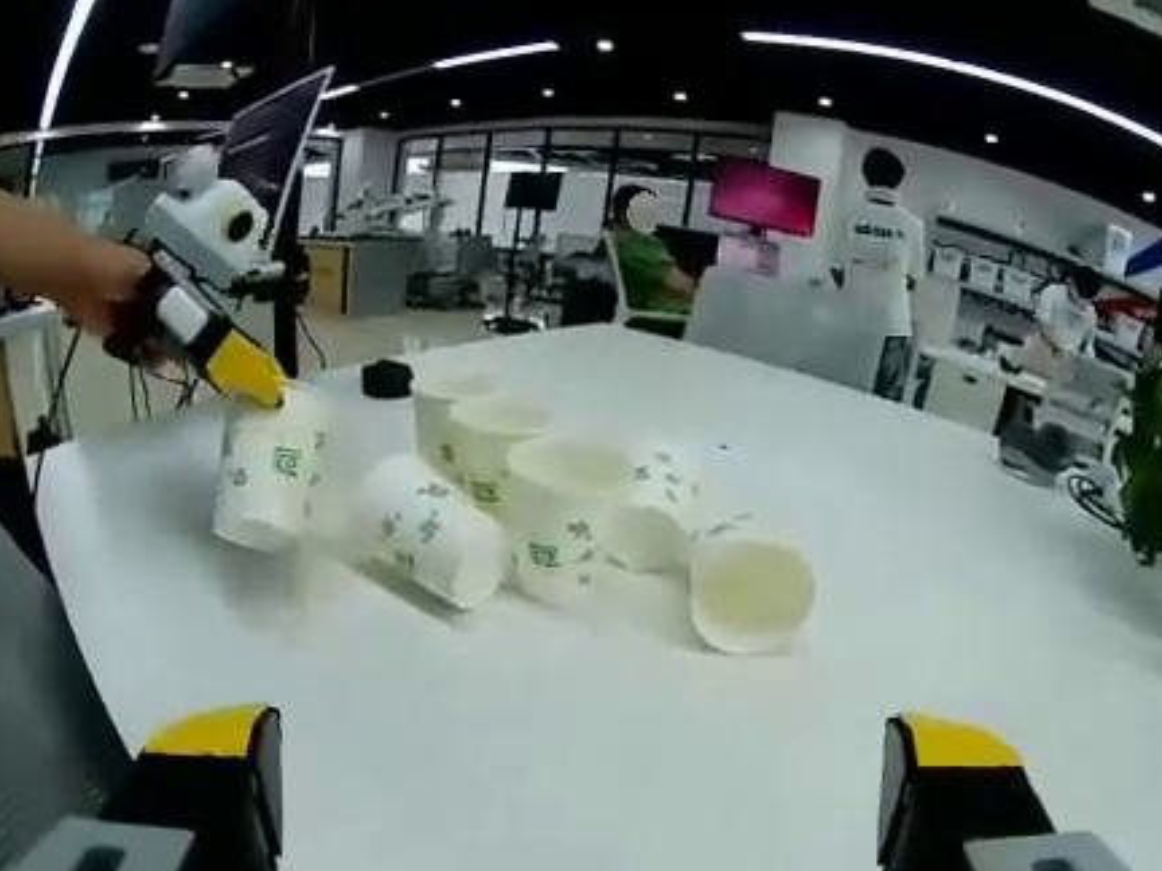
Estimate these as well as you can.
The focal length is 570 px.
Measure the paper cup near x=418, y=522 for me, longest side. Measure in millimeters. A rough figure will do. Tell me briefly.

Probably 103 millimeters.

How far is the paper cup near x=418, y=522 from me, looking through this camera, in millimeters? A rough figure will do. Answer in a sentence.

It's 305 millimeters away.

